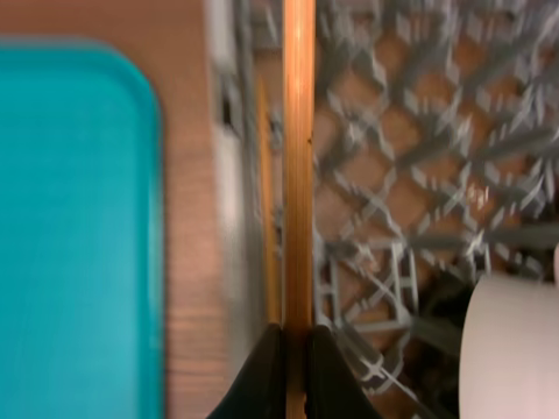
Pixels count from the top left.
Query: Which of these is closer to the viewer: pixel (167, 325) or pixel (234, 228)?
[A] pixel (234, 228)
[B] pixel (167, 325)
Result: [A]
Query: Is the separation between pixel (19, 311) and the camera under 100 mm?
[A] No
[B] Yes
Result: [A]
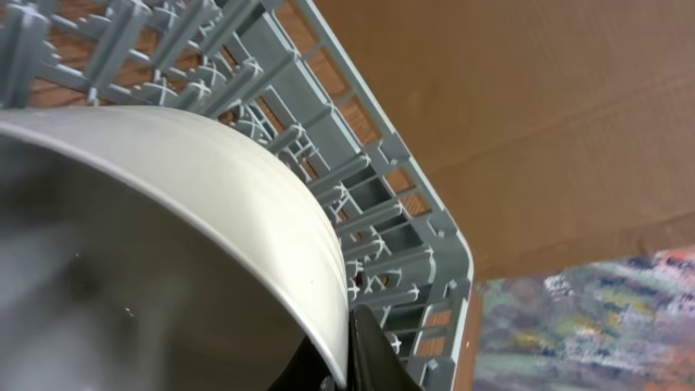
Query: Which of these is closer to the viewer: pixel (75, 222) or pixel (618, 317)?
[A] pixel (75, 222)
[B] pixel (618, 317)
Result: [A]
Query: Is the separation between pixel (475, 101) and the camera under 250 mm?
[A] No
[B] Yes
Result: [A]
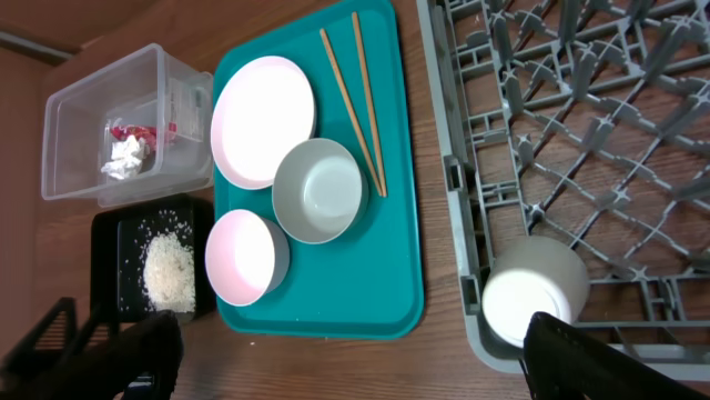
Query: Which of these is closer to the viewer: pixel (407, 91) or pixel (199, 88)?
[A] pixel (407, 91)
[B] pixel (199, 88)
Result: [A]
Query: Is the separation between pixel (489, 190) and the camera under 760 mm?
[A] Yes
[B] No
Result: [A]
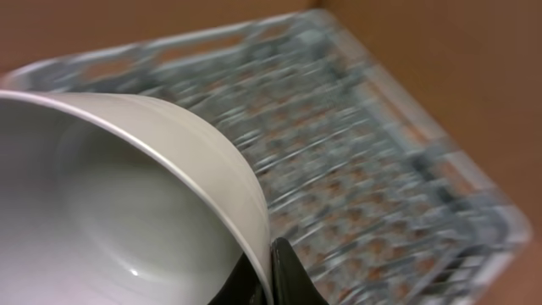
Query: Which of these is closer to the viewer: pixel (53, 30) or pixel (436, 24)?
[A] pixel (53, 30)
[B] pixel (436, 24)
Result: [A]
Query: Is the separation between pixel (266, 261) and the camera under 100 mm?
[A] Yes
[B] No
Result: [A]
